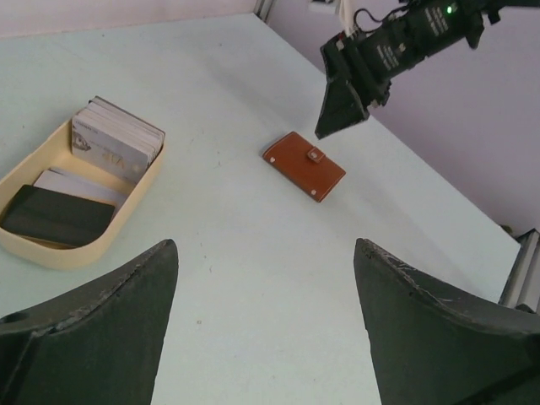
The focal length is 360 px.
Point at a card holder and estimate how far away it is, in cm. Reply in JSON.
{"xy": [303, 164], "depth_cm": 51.5}
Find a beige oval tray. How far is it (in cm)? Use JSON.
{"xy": [52, 153], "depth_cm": 37.2}
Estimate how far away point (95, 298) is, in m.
0.09
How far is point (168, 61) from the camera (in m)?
0.57
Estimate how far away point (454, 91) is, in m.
0.65
